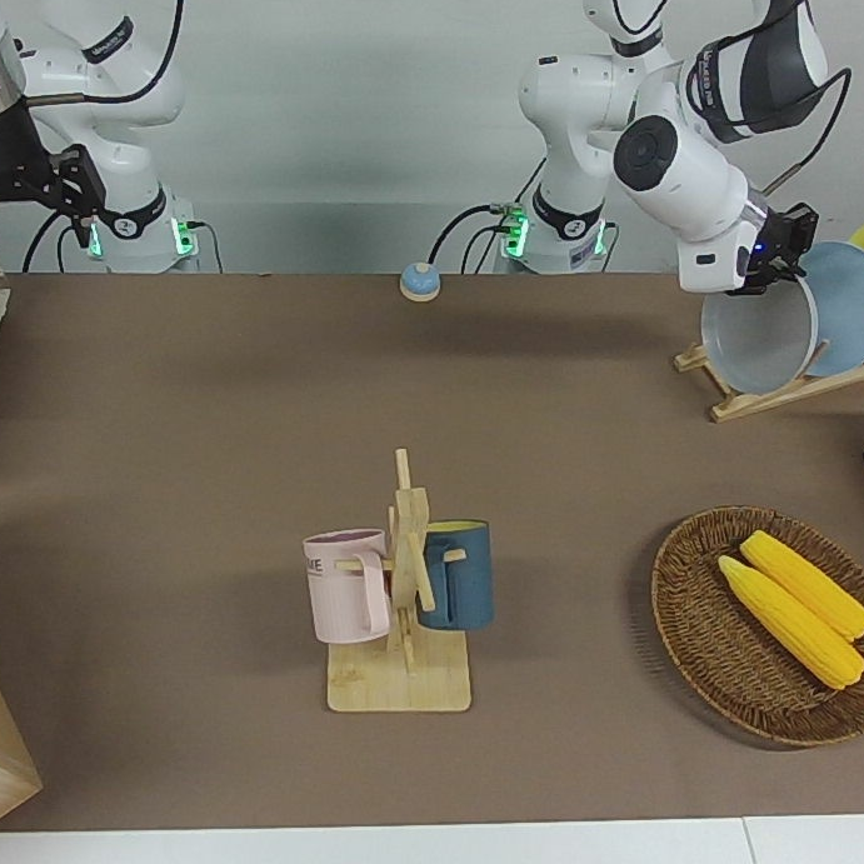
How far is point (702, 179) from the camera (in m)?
0.751
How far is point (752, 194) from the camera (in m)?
0.805
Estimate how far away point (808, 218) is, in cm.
88.3
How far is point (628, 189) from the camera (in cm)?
77.6
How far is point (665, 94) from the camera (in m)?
0.774
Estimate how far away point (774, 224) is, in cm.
85.3
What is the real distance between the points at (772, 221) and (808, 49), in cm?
19.4
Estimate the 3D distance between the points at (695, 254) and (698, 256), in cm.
0.4
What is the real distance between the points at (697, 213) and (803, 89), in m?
0.137
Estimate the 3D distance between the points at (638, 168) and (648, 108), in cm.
7.2
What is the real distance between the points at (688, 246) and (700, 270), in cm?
3.1
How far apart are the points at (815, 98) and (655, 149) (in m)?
0.150
